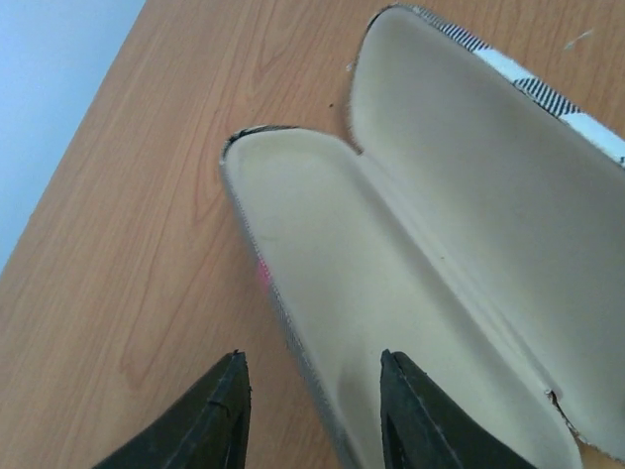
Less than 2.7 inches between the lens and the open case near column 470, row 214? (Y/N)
N
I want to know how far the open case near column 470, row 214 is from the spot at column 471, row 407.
2.4 inches
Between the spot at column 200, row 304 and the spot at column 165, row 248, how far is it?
1.9 inches
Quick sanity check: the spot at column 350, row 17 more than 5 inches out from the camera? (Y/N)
Y
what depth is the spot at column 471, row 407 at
4.5 inches
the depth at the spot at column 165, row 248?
8.8 inches
